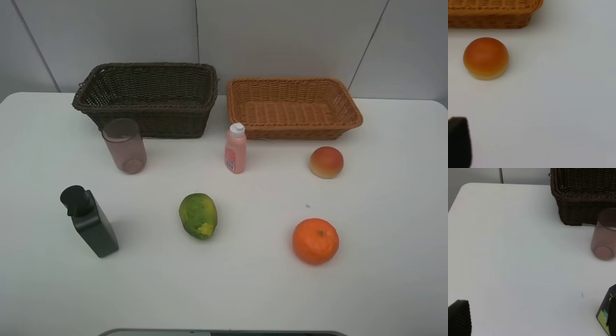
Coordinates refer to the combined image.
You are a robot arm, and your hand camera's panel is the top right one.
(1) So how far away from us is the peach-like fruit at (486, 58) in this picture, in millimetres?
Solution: 422 millimetres.
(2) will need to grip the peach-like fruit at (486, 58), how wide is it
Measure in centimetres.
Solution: 6.6 centimetres.
